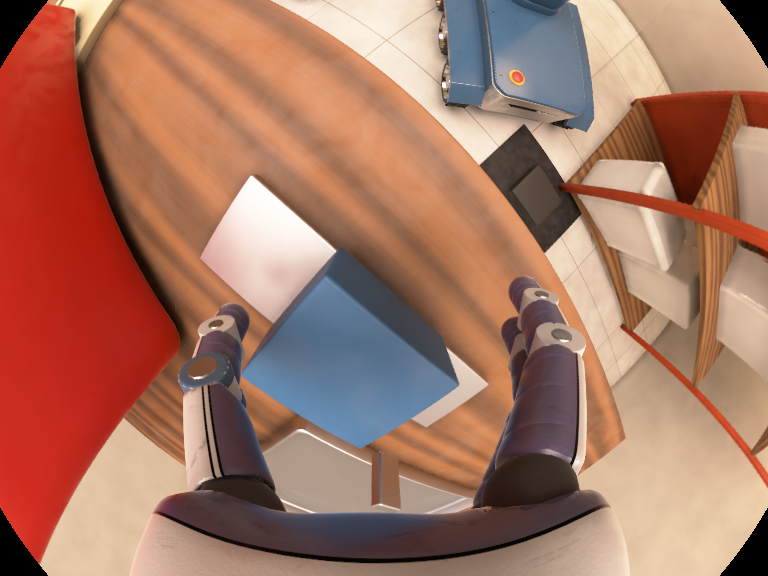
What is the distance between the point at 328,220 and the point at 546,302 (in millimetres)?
142

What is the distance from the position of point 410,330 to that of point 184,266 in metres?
0.195

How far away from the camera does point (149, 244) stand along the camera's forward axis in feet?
0.575

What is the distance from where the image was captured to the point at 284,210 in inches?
6.33

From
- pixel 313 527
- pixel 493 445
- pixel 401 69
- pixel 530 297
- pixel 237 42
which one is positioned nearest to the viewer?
pixel 313 527

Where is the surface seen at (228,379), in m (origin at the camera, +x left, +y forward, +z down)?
(0.050, 0.073, 0.030)

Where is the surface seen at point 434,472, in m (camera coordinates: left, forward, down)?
(-0.070, 0.304, 0.256)

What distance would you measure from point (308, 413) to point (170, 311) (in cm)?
17.7

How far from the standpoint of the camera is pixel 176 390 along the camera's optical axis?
9.61 inches

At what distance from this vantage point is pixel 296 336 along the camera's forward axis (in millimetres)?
130

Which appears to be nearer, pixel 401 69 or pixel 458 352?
pixel 458 352

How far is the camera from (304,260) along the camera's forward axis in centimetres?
17.4

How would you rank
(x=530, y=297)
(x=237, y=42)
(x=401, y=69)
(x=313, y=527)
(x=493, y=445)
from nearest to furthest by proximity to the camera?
(x=313, y=527) < (x=530, y=297) < (x=237, y=42) < (x=493, y=445) < (x=401, y=69)

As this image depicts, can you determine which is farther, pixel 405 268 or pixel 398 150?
pixel 405 268

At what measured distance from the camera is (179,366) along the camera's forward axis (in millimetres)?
228

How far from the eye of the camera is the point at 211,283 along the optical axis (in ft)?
0.629

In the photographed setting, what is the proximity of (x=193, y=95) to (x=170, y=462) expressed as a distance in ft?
6.900

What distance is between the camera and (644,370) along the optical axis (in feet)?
3.789

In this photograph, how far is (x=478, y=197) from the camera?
171 millimetres

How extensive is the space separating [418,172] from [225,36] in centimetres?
19.4

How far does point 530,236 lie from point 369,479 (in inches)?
13.85

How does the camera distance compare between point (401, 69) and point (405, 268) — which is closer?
point (405, 268)

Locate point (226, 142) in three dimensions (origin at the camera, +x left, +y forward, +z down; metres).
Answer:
(0.114, 0.150, -0.106)
